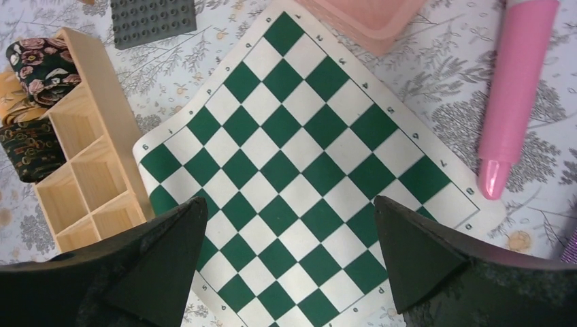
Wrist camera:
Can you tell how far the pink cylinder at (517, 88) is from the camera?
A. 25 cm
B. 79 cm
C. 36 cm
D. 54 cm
A
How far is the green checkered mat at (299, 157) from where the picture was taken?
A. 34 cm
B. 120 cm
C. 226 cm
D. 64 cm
A
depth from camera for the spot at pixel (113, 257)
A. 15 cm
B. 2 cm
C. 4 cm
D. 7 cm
D
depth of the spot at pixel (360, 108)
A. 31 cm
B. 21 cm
A
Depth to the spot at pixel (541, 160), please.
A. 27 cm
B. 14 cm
A
